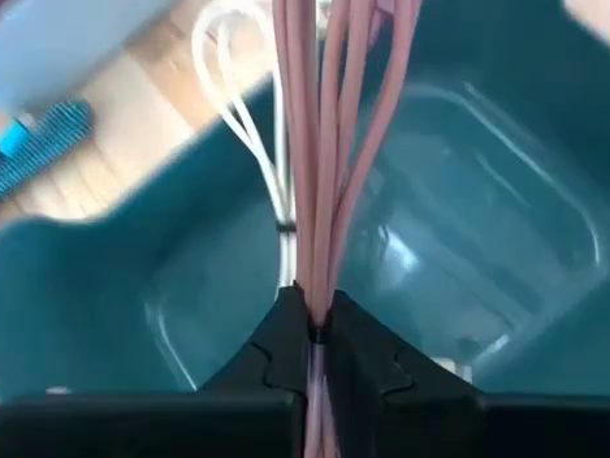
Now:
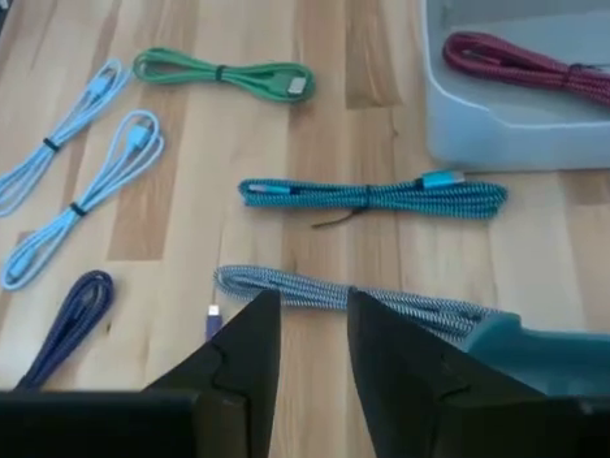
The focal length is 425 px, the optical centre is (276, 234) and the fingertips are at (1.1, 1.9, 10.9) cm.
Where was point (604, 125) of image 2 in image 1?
out of view
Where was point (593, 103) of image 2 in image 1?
out of view
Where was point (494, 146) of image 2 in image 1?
[12, 59]
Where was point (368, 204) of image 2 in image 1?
out of view
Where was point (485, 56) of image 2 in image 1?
out of view
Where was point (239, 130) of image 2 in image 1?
out of view
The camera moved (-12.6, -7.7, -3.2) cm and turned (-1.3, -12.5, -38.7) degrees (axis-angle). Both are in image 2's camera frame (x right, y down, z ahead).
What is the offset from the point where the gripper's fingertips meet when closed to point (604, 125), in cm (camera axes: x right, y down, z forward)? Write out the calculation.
In image 1: out of view, so can't triangulate
Depth ~ 20.8 cm
Right of the camera ~ 16.3 cm
Down from the camera ~ -5.4 cm
From the fingertips = (right, down, depth) - fingertips = (16.3, -5.4, 20.8) - (1.1, 1.9, 10.9) = (15.2, -7.3, 9.9) cm
Between the fingers? no
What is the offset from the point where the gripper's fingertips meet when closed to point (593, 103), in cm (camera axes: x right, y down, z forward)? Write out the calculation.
In image 1: out of view, so can't triangulate
Depth ~ 26.3 cm
Right of the camera ~ 19.9 cm
Down from the camera ~ -8.2 cm
From the fingertips = (right, down, depth) - fingertips = (19.9, -8.2, 26.3) - (1.1, 1.9, 10.9) = (18.8, -10.1, 15.4) cm
Between the fingers? no
